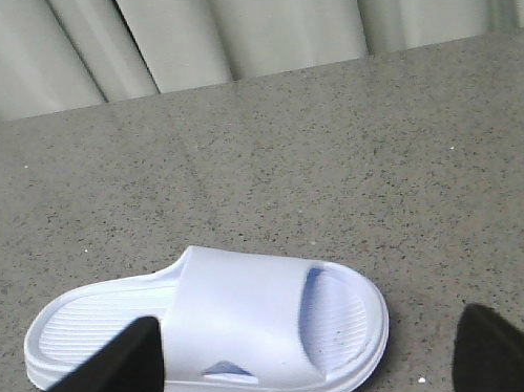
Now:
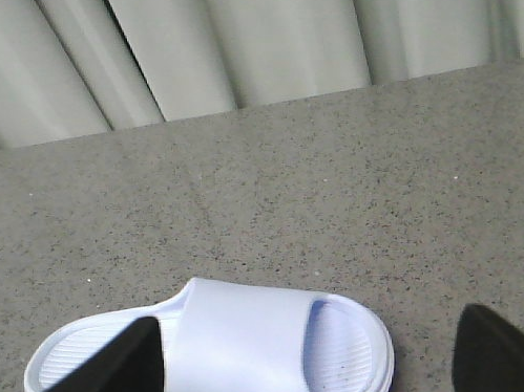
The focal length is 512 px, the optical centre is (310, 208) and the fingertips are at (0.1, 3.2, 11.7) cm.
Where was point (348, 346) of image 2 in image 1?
[344, 312]
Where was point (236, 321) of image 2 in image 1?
[233, 287]
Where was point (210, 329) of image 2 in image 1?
[207, 295]
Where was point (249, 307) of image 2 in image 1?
[246, 274]
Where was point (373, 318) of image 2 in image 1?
[369, 285]
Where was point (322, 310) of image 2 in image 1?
[319, 278]
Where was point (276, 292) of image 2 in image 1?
[273, 261]
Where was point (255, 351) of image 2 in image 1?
[252, 316]
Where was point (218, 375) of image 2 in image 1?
[216, 339]
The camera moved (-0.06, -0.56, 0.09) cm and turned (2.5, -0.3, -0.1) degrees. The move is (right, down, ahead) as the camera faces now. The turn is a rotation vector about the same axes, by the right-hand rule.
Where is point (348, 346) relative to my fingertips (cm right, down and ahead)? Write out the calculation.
In image 1: (344, 312)
Lens distortion: small
Without the rotation = (344, 312) rotated by (-2.5, 0.3, 0.1) degrees = (347, 336)
Shift in y = 336 − 346 = -10 px
Pixels from centre = 336 − 208 = 128 px
Depth = (focal length × move down − pixels from centre × move ahead) ÷ shift = (512 × (-0.56) − 128 × 0.09) ÷ (-10) = (-286.72 − 11.52) ÷ (-10) = -298.24 ÷ (-10) = 29.8 cm
Right of the camera = (x − centre x) × depth ÷ focal length = (348 − 310) × 29.8 ÷ 512 = 2.2 cm
Down from the camera = (y − centre y) × depth ÷ focal length = (346 − 208) × 29.8 ÷ 512 = 8.0 cm
Offset = (right, down, depth) − fingertips = (2.2, 8.0, 29.8) − (0.1, 3.2, 11.7) = (2.1, 4.8, 18.1) cm
Would the fingertips close on that exact spot? no
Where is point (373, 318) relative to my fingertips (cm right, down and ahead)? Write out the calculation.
In image 1: (369, 285)
Lens distortion: small, but the point shifts too little to triangulate reliably
Depth by eye ≈ 31.1 cm
Right of the camera = (x − centre x) × depth ÷ focal length = (373 − 310) × 31.1 ÷ 512 = 3.8 cm
Down from the camera = (y − centre y) × depth ÷ focal length = (318 − 208) × 31.1 ÷ 512 = 6.7 cm
Offset = (right, down, depth) − fingertips = (3.8, 6.7, 31.1) − (0.1, 3.2, 11.7) = (3.7, 3.5, 19.4) cm
Would the fingertips close on that exact spot? no
